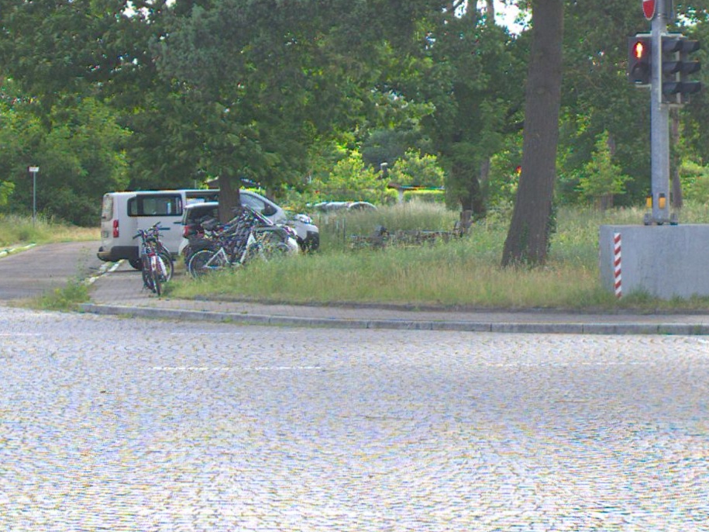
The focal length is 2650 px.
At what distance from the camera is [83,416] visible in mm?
18249

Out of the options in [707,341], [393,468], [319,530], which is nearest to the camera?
[319,530]

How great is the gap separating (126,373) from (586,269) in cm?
1895

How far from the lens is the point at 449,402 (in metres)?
19.5

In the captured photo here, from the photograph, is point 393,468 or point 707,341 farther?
point 707,341

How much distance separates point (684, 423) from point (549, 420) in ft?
2.99

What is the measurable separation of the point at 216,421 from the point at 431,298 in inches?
687

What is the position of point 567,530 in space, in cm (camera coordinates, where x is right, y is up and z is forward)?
(97, -120, 1218)

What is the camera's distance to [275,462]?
15073 mm

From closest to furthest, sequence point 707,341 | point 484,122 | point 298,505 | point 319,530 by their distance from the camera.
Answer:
point 319,530 → point 298,505 → point 707,341 → point 484,122

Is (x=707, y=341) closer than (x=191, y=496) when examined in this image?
No

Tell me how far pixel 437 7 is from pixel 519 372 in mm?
15183

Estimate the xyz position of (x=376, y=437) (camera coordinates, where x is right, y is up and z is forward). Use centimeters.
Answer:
(14, -106, 1657)

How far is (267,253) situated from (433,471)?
31.6 meters

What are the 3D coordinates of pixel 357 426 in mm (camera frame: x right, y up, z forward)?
(21, -1044, 17459)

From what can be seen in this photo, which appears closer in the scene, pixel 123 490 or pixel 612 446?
pixel 123 490

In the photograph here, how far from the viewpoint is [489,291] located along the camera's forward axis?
34.8m

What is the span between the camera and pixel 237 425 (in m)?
17.7

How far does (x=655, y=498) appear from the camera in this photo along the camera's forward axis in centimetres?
1348

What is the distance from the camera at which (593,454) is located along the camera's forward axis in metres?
15.6

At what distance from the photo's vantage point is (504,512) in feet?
42.1

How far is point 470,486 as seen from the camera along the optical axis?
1389cm

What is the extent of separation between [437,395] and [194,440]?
3969 millimetres
